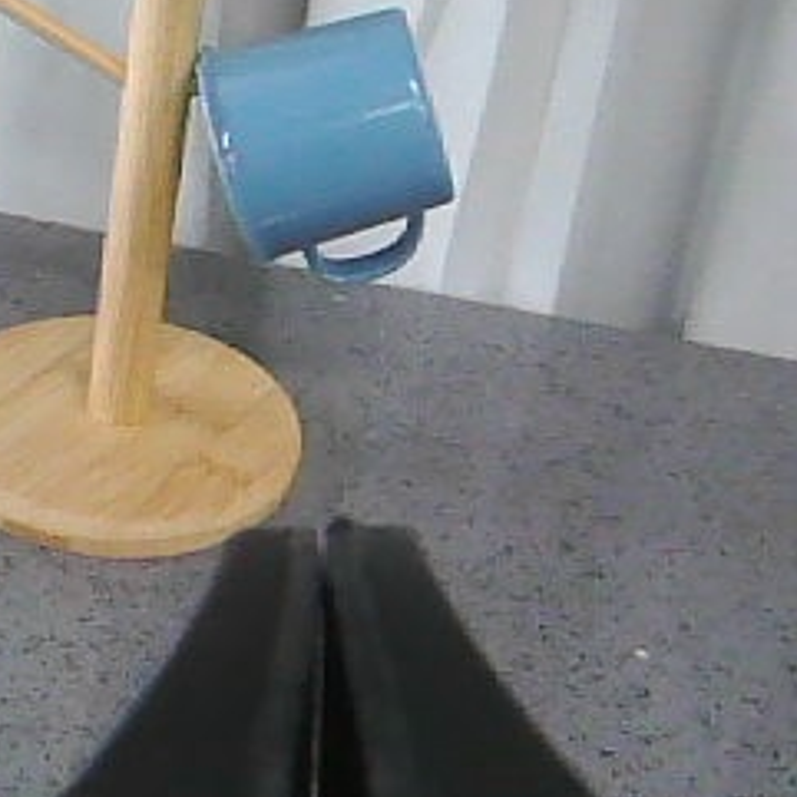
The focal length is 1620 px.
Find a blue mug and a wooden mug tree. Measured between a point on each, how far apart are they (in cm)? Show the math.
Blue mug: pixel (322, 124), depth ≈ 49.0 cm
Wooden mug tree: pixel (110, 431), depth ≈ 55.6 cm
Gap in the image plane ≈ 12.4 cm
Depth gap = 55.6 - 49.0 = 6.6 cm
Total distance = √(gap in the image plane² + depth gap²) = √(12.4² + 6.6²) = 14.0 cm
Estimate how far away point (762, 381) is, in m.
0.677
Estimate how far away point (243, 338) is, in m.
0.644
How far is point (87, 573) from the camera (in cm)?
50.6
